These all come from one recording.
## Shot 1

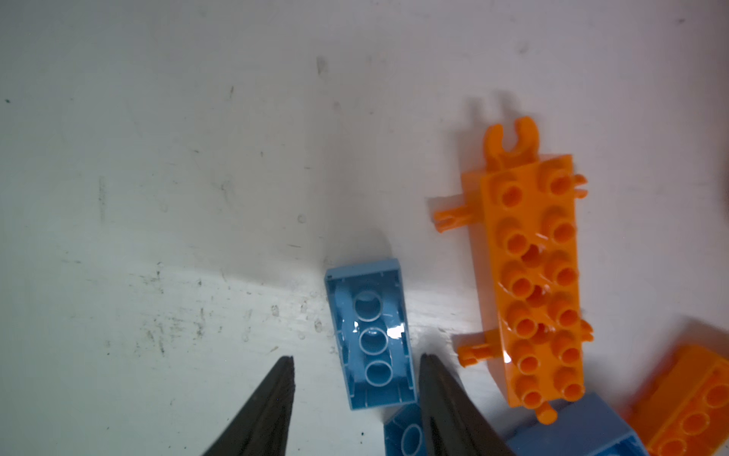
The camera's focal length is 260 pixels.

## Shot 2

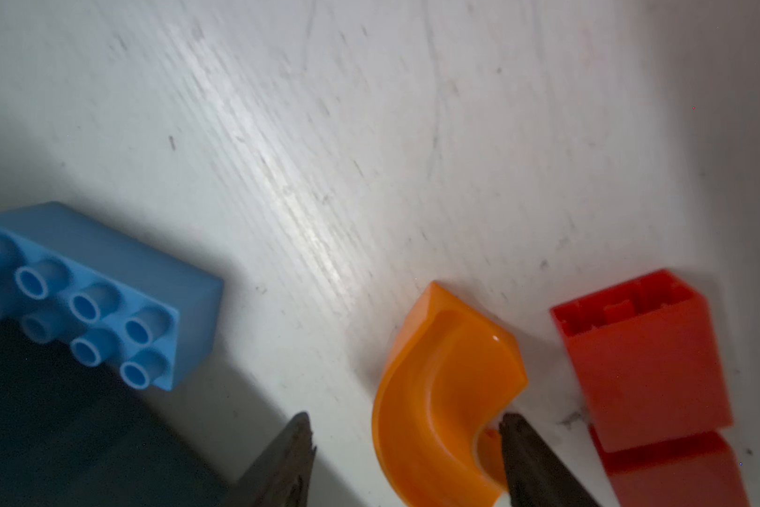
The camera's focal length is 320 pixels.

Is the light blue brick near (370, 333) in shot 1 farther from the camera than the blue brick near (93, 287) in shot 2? yep
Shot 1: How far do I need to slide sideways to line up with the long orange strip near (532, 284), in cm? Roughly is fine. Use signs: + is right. 7
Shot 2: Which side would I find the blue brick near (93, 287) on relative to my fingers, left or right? left
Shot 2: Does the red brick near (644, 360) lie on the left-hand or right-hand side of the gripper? right
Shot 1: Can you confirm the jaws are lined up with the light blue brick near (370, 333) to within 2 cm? yep
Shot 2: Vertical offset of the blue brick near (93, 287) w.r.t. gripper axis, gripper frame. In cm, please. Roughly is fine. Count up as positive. 4
